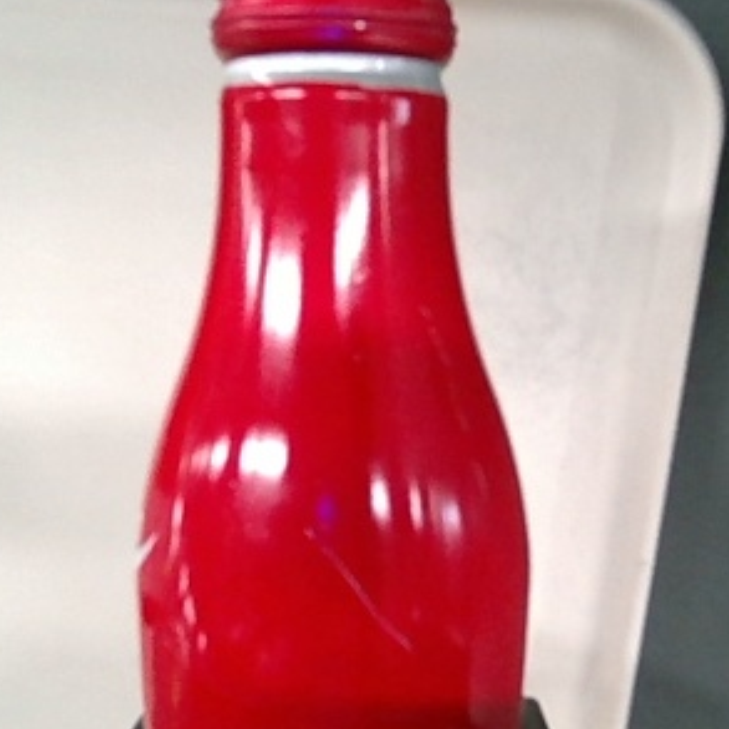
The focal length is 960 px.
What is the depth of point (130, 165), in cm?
26.3
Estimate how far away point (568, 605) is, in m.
0.247
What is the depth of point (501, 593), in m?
0.113
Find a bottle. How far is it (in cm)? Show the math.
Location: (334, 575)
Opposite edges: (160, 445), (508, 445)
Span in pixels = 508 - 160 = 348 px
Physical span ~ 4.1 cm
Distance from the camera = focal length * physical span / span in pixels = 960 * 4.1 / 348 = 11.3 cm
